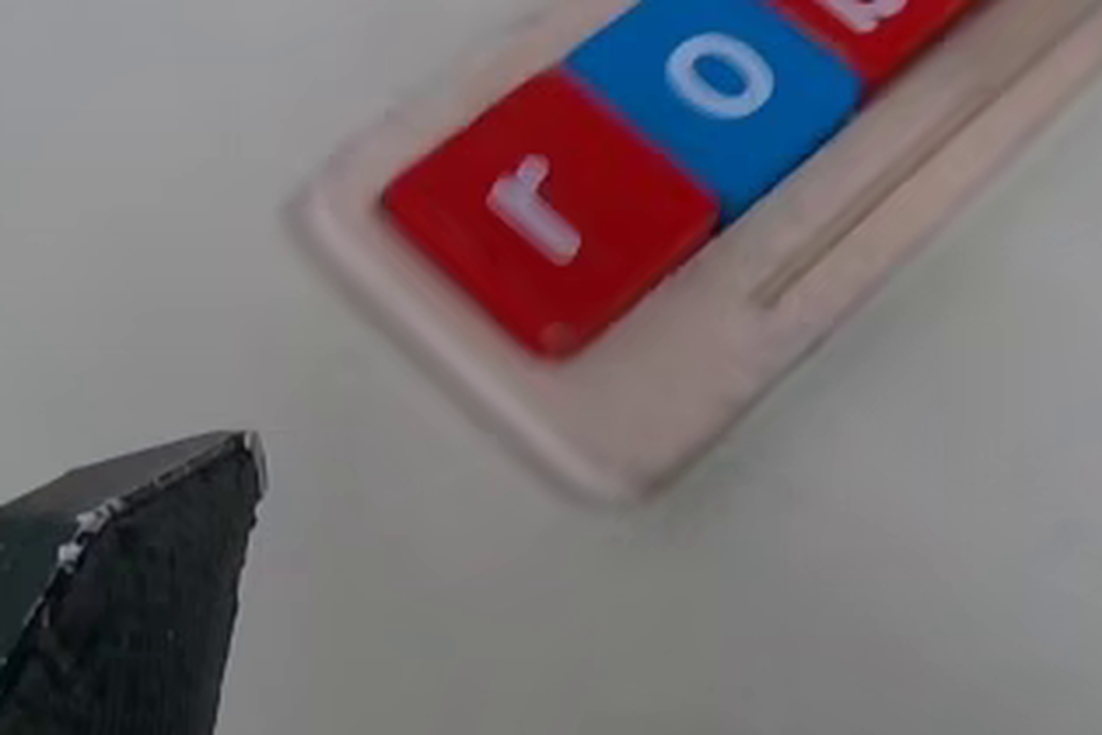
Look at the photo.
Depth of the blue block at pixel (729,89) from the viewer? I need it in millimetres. Estimated at 182 mm.
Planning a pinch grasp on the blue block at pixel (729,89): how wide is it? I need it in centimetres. About 3.1 cm across.
